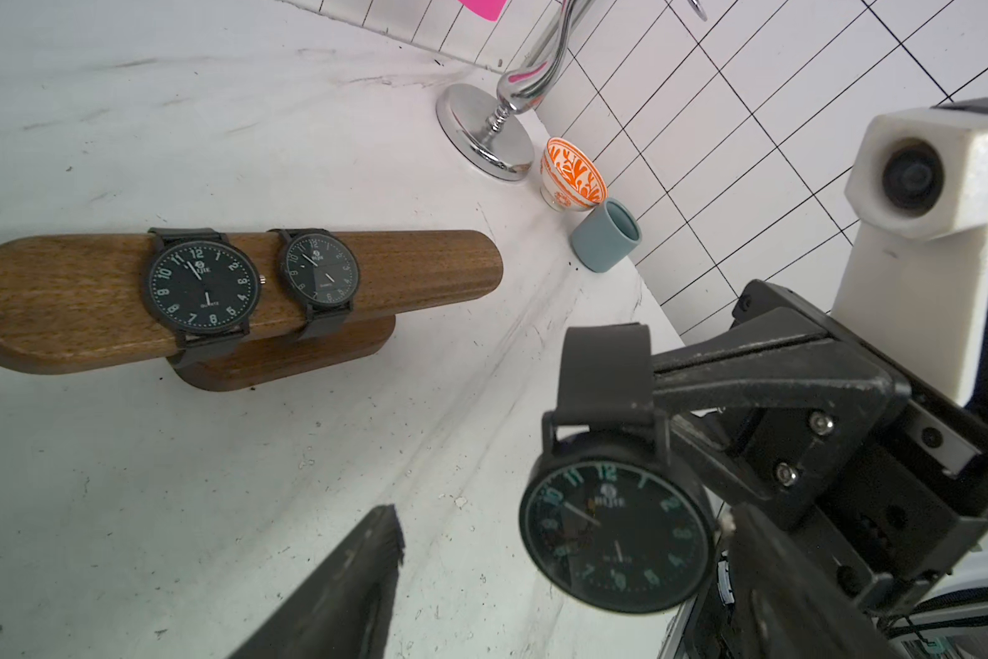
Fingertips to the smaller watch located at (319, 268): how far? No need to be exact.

0.19 m

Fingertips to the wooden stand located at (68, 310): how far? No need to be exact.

0.19 m

